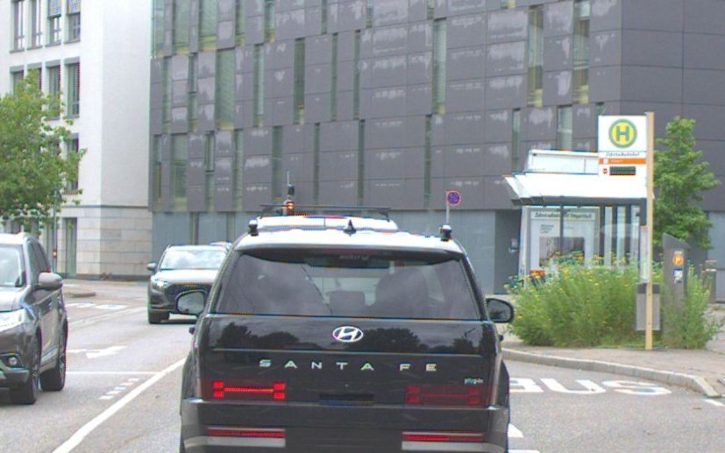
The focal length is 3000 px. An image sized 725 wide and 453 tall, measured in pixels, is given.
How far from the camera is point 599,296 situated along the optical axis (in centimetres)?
4659

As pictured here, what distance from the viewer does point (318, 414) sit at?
629 inches

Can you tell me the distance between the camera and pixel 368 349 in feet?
52.2

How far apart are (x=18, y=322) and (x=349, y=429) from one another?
13122 millimetres

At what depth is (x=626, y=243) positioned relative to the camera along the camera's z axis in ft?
176

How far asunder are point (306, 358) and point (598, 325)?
31.0 meters

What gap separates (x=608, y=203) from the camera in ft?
161

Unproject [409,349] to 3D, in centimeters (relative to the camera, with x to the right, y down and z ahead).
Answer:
(25, 65, 1595)

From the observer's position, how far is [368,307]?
1602cm

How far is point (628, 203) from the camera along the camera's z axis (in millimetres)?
49152

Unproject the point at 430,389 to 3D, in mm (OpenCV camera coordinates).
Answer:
(357, 856, 15866)

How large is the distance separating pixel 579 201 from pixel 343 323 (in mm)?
33372

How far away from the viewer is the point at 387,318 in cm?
1607

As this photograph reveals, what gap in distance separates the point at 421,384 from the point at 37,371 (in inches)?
525

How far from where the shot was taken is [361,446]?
15917 mm

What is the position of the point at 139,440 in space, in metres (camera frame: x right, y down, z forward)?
(-1.80, 1.72, 24.24)

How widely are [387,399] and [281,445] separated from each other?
0.63 meters
